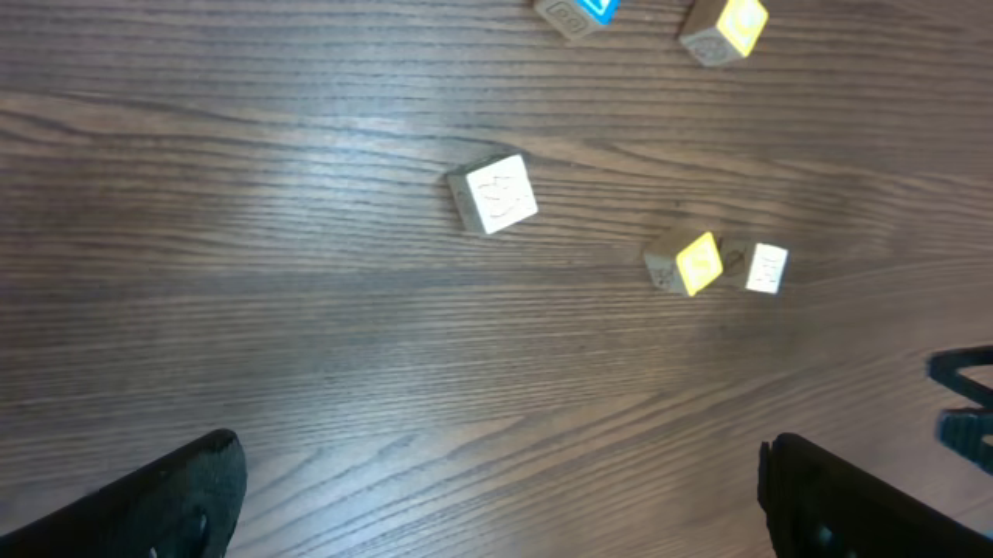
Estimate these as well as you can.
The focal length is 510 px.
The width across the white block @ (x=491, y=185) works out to 3.7 cm.
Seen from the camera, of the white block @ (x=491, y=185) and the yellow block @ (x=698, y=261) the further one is the yellow block.
